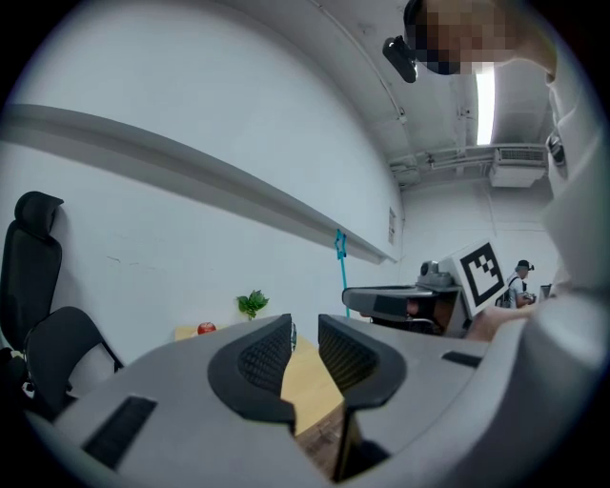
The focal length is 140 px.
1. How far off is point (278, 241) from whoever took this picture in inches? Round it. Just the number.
35
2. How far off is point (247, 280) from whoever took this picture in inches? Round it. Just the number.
30
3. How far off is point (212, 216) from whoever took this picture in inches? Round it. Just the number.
25
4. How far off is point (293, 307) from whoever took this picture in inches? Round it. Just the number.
39
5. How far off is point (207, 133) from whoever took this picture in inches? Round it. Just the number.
18
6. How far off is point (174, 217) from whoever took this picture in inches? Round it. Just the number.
20
